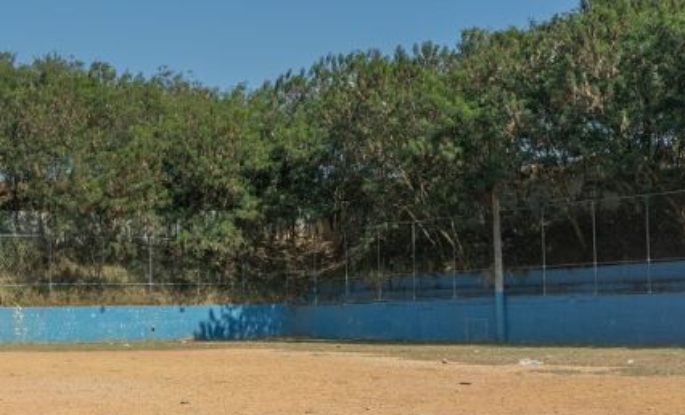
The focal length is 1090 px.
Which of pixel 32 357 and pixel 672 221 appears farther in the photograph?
pixel 672 221

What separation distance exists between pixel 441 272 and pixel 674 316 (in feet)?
40.6

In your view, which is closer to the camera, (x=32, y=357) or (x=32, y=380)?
(x=32, y=380)

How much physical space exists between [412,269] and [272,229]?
27.8 feet

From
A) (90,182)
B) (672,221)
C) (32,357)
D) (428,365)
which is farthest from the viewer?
(90,182)

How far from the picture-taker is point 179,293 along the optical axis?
180 feet

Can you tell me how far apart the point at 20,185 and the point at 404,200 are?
730 inches

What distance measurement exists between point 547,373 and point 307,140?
28633 millimetres

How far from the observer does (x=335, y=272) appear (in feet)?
185

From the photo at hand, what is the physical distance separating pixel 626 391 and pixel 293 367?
11492mm

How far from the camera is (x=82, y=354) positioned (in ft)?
124

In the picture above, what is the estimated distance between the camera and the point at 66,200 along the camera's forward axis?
5064 centimetres

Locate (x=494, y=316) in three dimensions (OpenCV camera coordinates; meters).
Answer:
(6.49, 4.67, 47.62)

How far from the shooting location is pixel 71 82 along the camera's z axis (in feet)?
180

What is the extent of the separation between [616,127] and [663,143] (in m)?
1.92

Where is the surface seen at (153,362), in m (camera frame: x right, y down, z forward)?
(-5.58, 4.59, 31.93)

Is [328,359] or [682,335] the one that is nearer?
[328,359]

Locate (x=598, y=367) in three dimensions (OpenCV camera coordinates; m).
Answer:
(6.28, 3.94, 27.46)

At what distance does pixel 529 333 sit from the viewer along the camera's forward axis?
1819 inches

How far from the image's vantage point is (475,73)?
47.1 metres

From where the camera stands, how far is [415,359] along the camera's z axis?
3333 cm

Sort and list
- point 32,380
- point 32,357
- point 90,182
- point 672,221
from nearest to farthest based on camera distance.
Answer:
point 32,380, point 32,357, point 672,221, point 90,182

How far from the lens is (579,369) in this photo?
27099 millimetres
